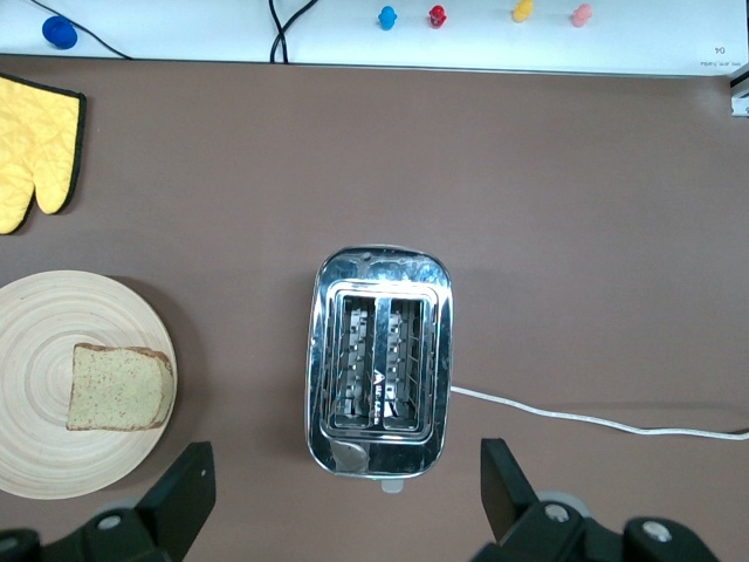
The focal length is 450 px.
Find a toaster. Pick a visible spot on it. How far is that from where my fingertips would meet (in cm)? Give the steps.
Where the fingertips would meet: at (347, 447), depth: about 16.4 cm
Toaster: at (379, 364), depth: about 49.1 cm
Forward = object depth - fingertip depth = 49.1 - 16.4 = 32.7 cm
Right of the fingertips: about 1.3 cm
Down from the fingertips: about 2.9 cm
Distance = sqrt(forward^2 + right^2 + down^2) = sqrt(32.7^2 + 1.3^2 + 2.9^2) = 32.9 cm
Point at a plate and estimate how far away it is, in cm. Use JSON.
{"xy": [47, 317], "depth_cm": 62.9}
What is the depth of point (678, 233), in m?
0.70
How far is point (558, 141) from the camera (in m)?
0.70
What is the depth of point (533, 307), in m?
0.68
